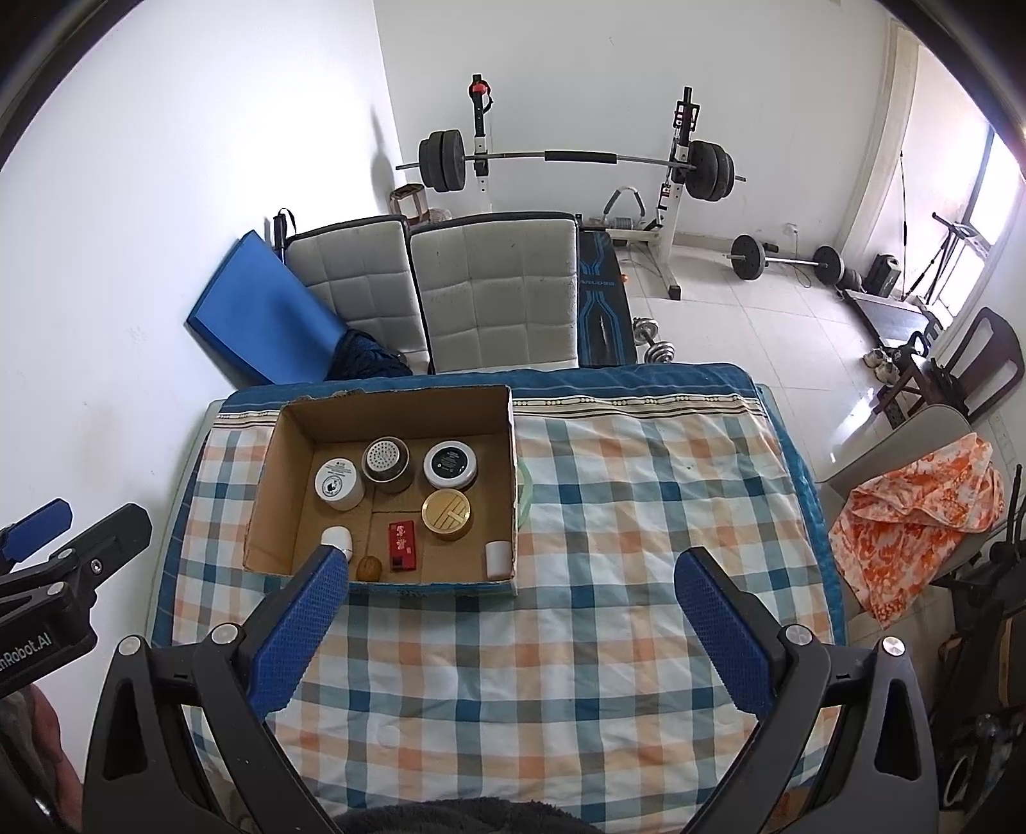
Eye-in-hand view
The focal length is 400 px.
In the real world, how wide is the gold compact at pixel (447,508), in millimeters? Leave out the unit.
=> 65
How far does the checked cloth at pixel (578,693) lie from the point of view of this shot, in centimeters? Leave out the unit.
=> 39.5
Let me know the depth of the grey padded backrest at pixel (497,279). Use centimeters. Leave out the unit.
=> 89.9
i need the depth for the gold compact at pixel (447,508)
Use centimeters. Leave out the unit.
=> 50.5
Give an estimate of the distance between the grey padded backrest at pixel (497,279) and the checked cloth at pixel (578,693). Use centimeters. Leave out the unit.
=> 85.7
